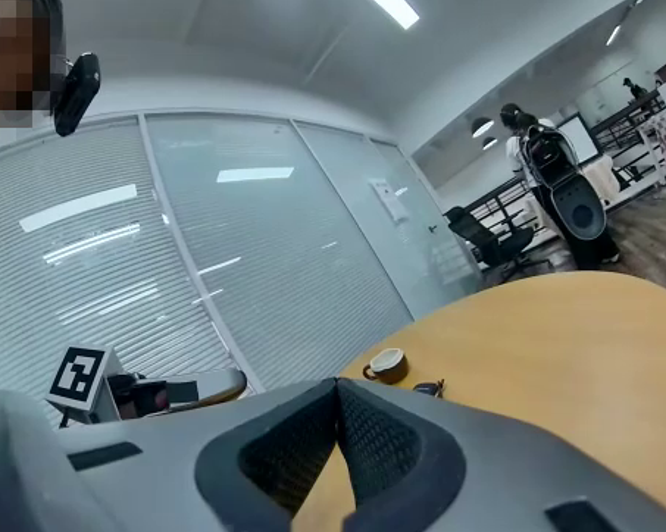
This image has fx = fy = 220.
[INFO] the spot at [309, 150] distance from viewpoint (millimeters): 1650
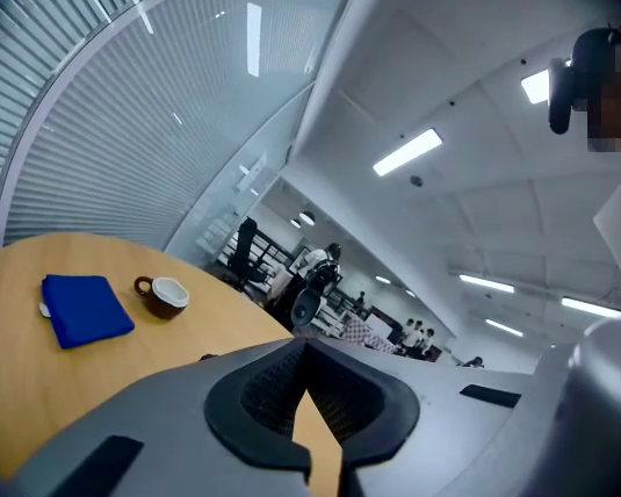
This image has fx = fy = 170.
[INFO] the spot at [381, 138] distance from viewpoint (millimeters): 2874
